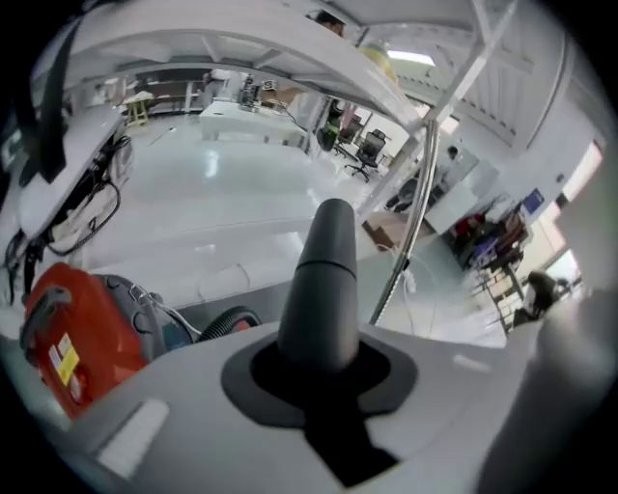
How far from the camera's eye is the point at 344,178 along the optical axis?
264.2 centimetres

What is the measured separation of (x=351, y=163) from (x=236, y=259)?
376.1 centimetres

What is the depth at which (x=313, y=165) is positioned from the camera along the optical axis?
67.1 centimetres

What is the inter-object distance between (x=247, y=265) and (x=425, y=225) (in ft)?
9.786

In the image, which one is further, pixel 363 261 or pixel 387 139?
pixel 387 139

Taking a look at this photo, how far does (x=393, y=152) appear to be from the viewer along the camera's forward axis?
10.391 feet

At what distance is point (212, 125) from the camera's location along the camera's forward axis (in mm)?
508

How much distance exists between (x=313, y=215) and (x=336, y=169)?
114.15 inches

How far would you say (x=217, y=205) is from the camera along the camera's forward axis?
321mm

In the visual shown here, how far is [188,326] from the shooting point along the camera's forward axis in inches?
13.51

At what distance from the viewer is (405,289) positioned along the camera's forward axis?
3.105 ft

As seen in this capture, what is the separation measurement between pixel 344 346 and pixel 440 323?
145.5cm

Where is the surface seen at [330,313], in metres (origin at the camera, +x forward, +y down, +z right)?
(0.076, 0.037, 0.009)

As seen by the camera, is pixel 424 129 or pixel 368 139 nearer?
pixel 424 129

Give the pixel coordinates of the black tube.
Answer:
(326, 270)

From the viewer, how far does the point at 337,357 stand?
0.205 feet

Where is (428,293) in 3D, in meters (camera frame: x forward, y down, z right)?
(1.049, 0.415, 1.004)

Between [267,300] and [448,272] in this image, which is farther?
[448,272]
